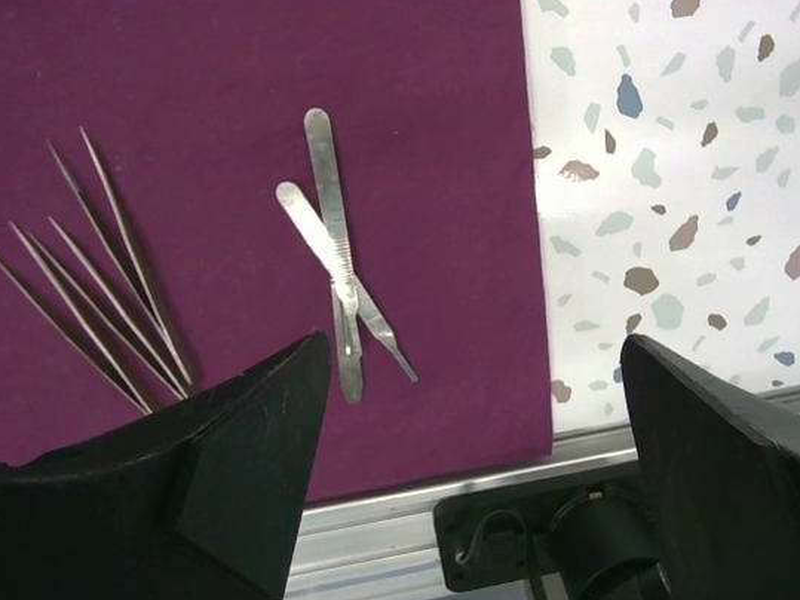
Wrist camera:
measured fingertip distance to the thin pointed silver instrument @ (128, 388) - 9 inches
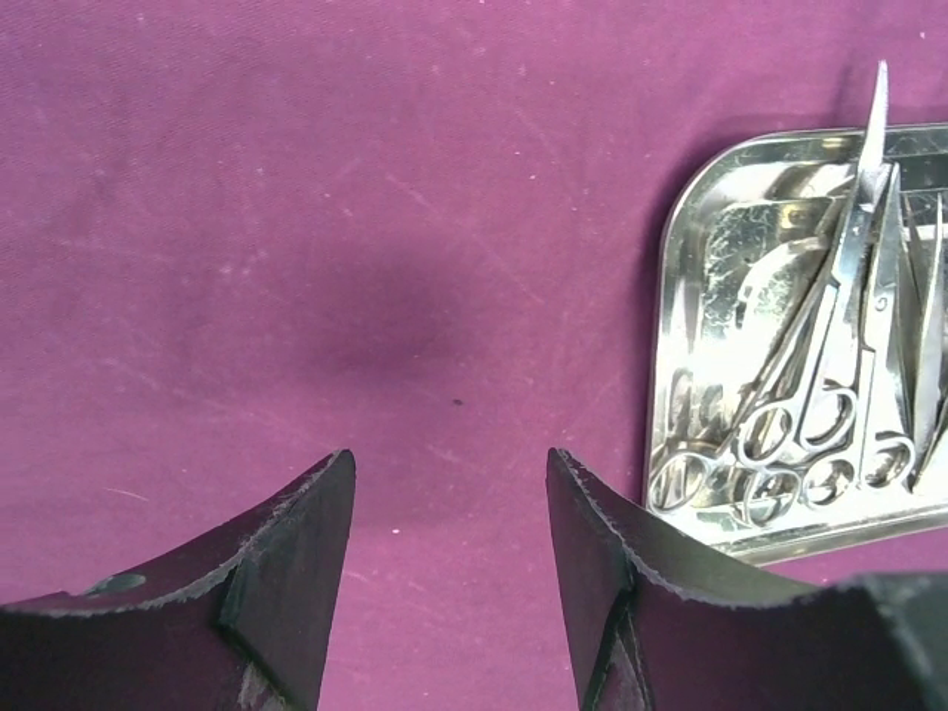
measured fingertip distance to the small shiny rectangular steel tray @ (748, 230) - 5 inches
